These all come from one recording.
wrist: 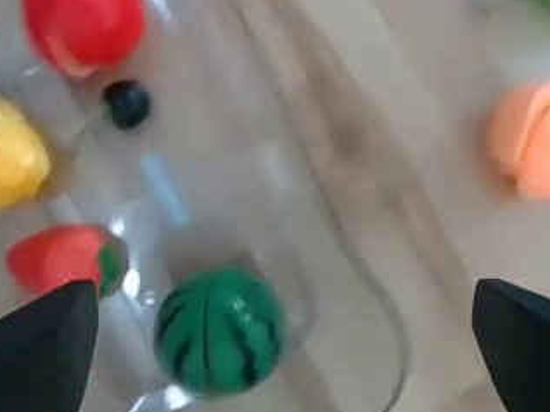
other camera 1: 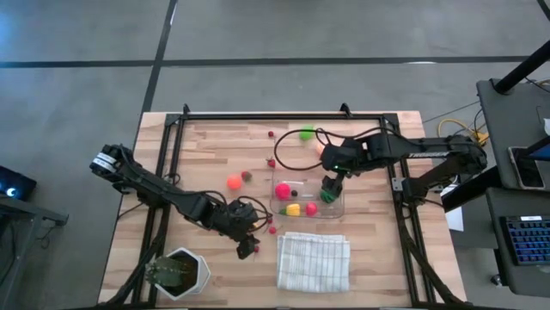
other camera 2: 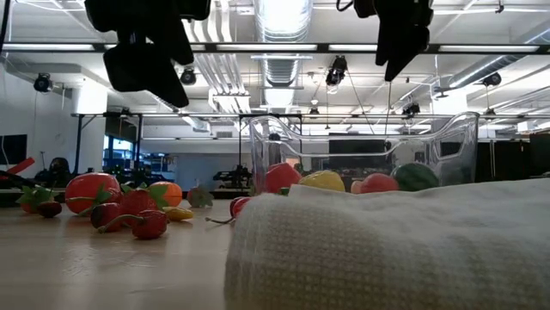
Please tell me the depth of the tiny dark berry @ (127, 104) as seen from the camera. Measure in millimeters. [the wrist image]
Approx. 285 millimeters.
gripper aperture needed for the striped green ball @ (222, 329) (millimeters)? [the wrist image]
Approx. 60 millimeters.
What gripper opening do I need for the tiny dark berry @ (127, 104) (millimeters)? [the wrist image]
Approx. 23 millimeters.
